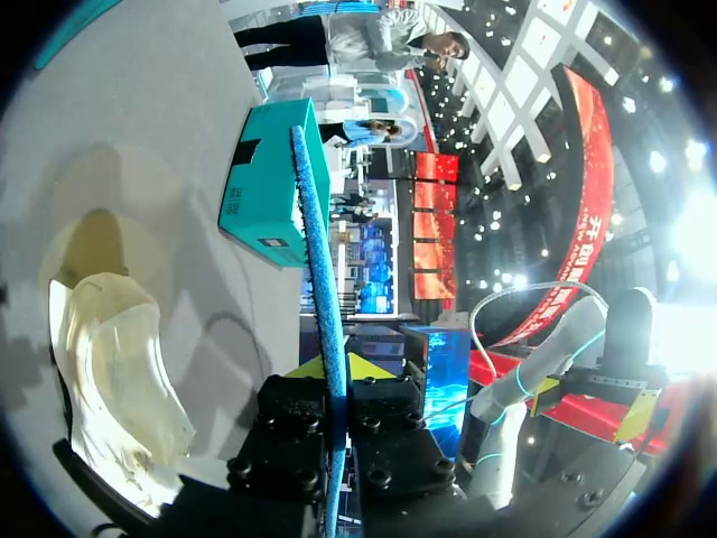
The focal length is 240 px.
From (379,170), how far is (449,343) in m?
5.392

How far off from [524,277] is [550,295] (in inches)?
42.45

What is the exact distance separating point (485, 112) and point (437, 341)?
5.709 m

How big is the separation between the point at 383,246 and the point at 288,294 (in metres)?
5.473

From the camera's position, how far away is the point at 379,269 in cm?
606.9

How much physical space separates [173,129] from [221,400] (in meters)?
0.444

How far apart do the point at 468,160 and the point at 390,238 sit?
344.2 cm

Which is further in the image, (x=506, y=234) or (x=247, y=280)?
(x=506, y=234)

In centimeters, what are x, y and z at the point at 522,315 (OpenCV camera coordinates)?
(353.8, 97.1, 389.6)

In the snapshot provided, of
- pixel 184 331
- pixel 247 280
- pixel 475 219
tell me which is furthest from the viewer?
pixel 475 219

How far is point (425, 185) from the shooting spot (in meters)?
6.343

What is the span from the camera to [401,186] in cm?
636.3

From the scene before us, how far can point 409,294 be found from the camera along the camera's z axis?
6.030m

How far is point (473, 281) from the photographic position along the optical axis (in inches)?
224.47

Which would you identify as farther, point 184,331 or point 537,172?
point 537,172

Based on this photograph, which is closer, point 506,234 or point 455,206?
point 506,234

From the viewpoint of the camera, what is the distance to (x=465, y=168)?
237.56 inches

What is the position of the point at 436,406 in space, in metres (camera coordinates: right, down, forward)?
(0.982, 1.590, 2.279)

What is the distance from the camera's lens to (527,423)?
8.989 feet

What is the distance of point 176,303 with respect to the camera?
25.7 cm

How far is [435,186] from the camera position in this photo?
249.27 inches

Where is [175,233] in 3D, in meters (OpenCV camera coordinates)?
(-0.237, -0.047, 0.254)

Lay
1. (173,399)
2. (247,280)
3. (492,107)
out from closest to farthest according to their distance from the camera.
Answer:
(173,399) < (247,280) < (492,107)
